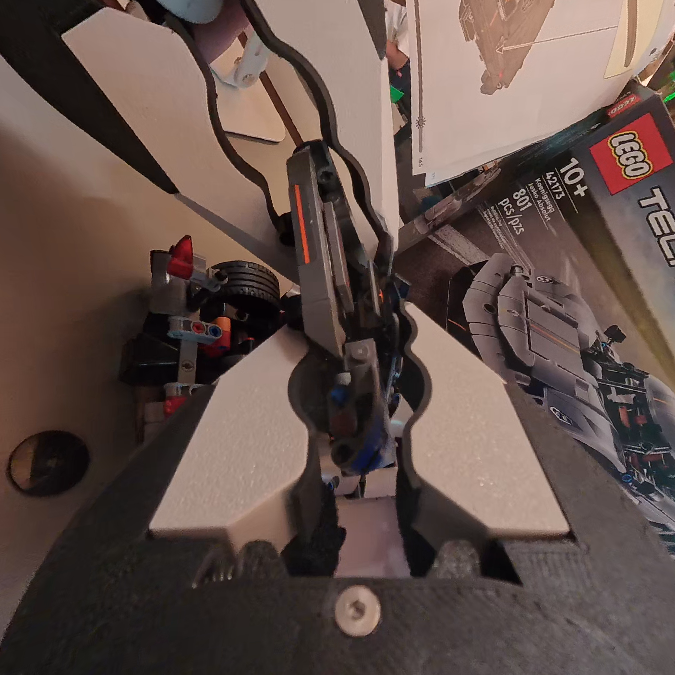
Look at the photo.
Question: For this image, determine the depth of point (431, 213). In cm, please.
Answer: 40.0 cm

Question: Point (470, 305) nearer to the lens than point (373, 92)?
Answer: No

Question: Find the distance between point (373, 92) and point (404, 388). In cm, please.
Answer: 8.9 cm

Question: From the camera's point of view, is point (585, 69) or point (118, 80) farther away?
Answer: Point (585, 69)

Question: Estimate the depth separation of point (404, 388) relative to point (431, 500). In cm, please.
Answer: 4.0 cm

